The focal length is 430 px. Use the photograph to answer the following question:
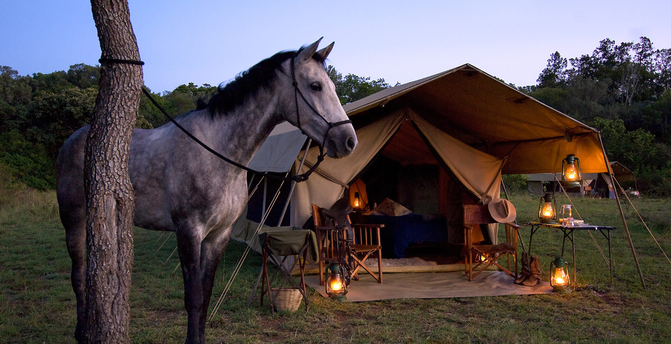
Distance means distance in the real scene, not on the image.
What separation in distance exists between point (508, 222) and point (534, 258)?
64 cm

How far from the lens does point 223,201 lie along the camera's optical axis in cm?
246

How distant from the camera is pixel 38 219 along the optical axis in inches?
415

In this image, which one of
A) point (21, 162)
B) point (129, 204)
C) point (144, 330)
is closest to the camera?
point (129, 204)

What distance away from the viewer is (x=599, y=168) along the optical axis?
221 inches

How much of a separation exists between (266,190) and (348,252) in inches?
68.3

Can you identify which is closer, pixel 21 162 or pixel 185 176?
pixel 185 176

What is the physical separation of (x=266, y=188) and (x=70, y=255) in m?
3.43

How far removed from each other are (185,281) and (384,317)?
208 cm

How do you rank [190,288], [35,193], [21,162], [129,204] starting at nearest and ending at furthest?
1. [129,204]
2. [190,288]
3. [35,193]
4. [21,162]

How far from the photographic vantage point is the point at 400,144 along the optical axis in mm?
7195

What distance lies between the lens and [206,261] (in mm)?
2686

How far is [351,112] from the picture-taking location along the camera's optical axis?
453cm

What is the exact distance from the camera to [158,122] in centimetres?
2139

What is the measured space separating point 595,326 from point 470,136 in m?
3.68

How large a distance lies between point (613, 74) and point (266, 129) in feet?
158

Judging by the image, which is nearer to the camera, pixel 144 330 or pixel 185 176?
pixel 185 176

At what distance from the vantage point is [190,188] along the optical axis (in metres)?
2.43

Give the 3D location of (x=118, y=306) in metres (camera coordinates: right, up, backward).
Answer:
(-0.96, -0.60, -1.92)

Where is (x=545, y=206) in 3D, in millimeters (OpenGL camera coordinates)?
(2667, -436, -5473)

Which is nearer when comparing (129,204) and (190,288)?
(129,204)

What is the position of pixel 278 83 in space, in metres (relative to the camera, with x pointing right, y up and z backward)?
(-0.33, 0.52, -2.52)

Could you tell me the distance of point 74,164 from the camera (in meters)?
2.82
